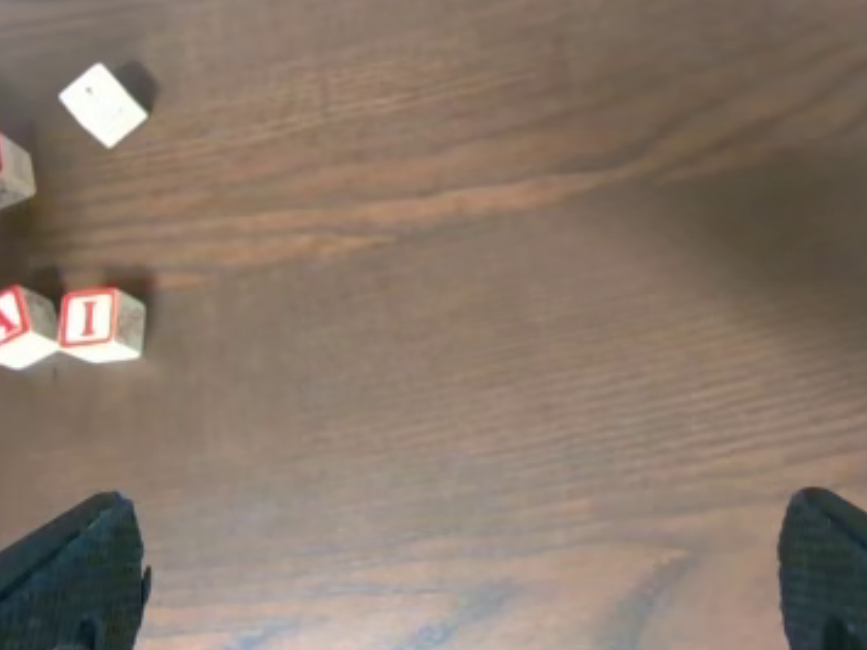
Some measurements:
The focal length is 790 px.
Operator: Is the claw currently positioned right of the cube near (x=10, y=317)?
Robot: yes
Operator: From the cube near (x=10, y=317), in which camera directions and by how much does the plain pale block near (x=108, y=110) lie? Left/right, up/down, forward/back please. Use inches.
Robot: right by 1.3 inches; up by 4.5 inches; forward by 1.6 inches
